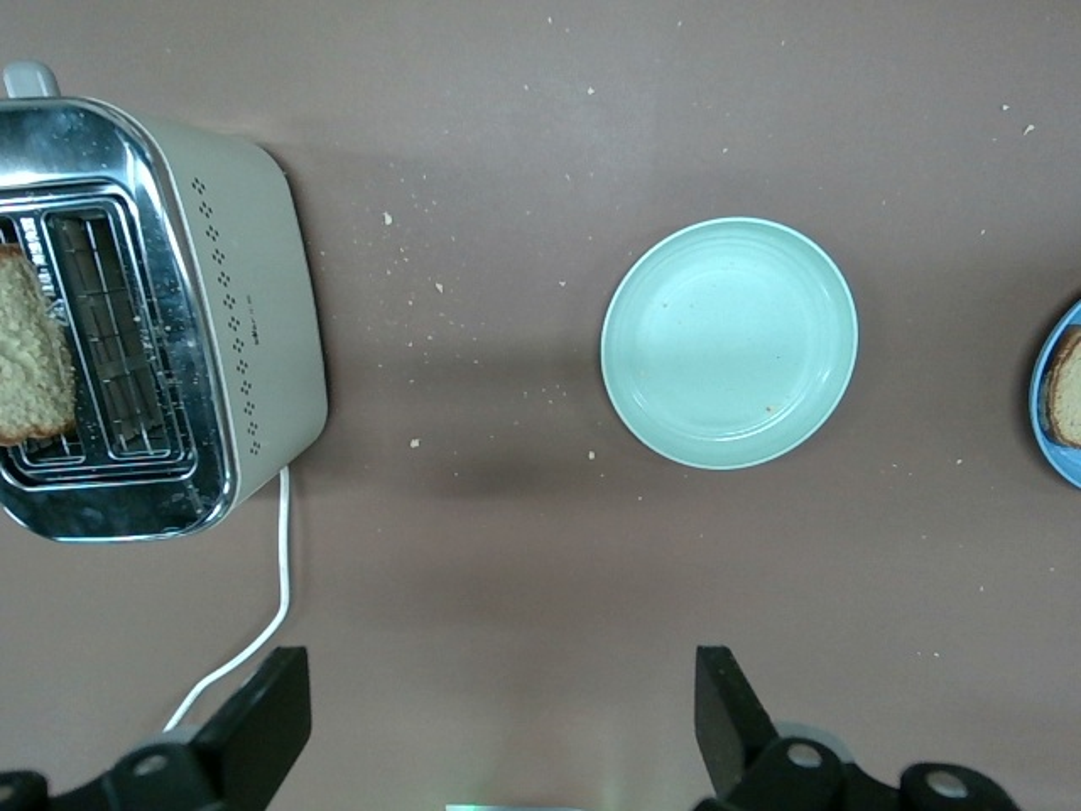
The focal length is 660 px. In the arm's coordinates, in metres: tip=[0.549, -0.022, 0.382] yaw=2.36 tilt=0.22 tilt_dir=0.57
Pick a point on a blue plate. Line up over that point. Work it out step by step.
Blue plate: pixel (730, 342)
Going straight down, the gripper lands at: (555, 344)
Gap right in the picture ≈ 0.139 m
Gap up in the picture ≈ 0.002 m
Picture right, in the arm's axes = (cos(yaw), sin(yaw)) = (cos(2.36), sin(2.36)) = (-0.710, 0.704)
Picture up, in the arm's axes = (-sin(yaw), cos(yaw)) = (-0.704, -0.710)
Move = gap right × picture right + gap up × picture up = 0.139 × (-0.710, 0.704) + 0.002 × (-0.704, -0.710) = (-0.100, 0.096) m
Goal = tip + move = (0.549, -0.022) + (-0.100, 0.096) = (0.449, 0.074) m
Distance to move = √((-0.100)² + 0.096²) = 0.139 m
Lined up before the move (within 0.02 m)? 0.139 ≥ 0.02, so no
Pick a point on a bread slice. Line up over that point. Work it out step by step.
Bread slice: pixel (36, 359)
Going straight down, the gripper lands at: (555, 344)
Gap right in the picture ≈ -0.287 m
Gap up in the picture ≈ 0.032 m, after correcting for the viewing angle (in raw pixels, the point is below the landing spot)
Picture right, in the arm's axes = (cos(yaw), sin(yaw)) = (cos(2.36), sin(2.36)) = (-0.710, 0.704)
Picture up, in the arm's axes = (-sin(yaw), cos(yaw)) = (-0.704, -0.710)
Move = gap right × picture right + gap up × picture up = -0.287 × (-0.710, 0.704) + 0.032 × (-0.704, -0.710) = (0.181, -0.225) m
Goal = tip + move = (0.549, -0.022) + (0.181, -0.225) = (0.730, -0.247) m
Distance to move = √(0.181² + (-0.225)²) = 0.289 m
Lined up before the move (within 0.02 m)? 0.289 ≥ 0.02, so no
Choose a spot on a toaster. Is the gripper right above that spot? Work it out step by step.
Toaster: pixel (156, 227)
Going straight down, the gripper lands at: (555, 344)
Gap right in the picture ≈ -0.202 m
Gap up in the picture ≈ 0.103 m
Picture right, in the arm's axes = (cos(yaw), sin(yaw)) = (cos(2.36), sin(2.36)) = (-0.710, 0.704)
Picture up, in the arm's axes = (-sin(yaw), cos(yaw)) = (-0.704, -0.710)
Move = gap right × picture right + gap up × picture up = -0.202 × (-0.710, 0.704) + 0.103 × (-0.704, -0.710) = (0.071, -0.215) m
Goal = tip + move = (0.549, -0.022) + (0.071, -0.215) = (0.620, -0.237) m
Distance to move = √(0.071² + (-0.215)²) = 0.226 m
Lined up (within 0.02 m)? 0.226 ≥ 0.02, so no
